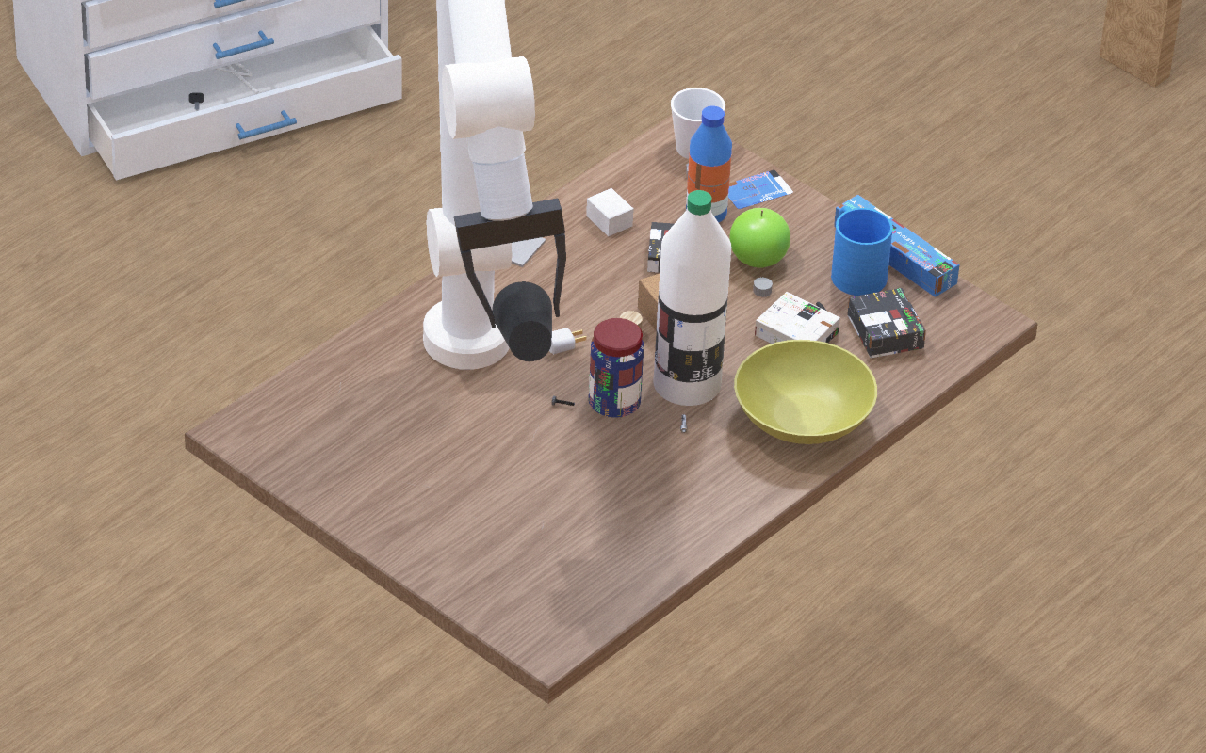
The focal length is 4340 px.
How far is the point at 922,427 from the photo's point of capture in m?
6.95

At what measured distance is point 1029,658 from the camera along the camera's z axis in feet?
21.57

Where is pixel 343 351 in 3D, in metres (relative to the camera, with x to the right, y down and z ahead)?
(-0.337, -0.032, 5.631)

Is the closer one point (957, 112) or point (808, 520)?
point (808, 520)

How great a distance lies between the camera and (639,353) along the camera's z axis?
18.032 ft

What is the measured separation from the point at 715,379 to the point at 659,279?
18.8cm

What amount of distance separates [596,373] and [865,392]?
34.9cm

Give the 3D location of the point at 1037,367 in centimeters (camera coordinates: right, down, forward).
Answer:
(70.9, -1.5, 706.8)

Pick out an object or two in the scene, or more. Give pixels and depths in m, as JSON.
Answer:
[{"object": "cap", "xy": [762, 287], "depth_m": 5.735}, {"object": "mug", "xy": [861, 250], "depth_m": 5.697}]

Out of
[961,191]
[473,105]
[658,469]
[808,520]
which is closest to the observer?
[473,105]

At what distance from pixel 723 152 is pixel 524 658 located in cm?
87.5

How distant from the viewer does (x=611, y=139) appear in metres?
7.47

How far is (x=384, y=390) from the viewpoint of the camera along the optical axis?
5578 millimetres

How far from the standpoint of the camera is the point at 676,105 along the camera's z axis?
233.67 inches

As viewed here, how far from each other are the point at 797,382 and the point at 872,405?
0.433 feet

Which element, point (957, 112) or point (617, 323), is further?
point (957, 112)

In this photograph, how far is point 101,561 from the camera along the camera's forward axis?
6.66 meters

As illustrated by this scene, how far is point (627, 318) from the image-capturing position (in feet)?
18.56
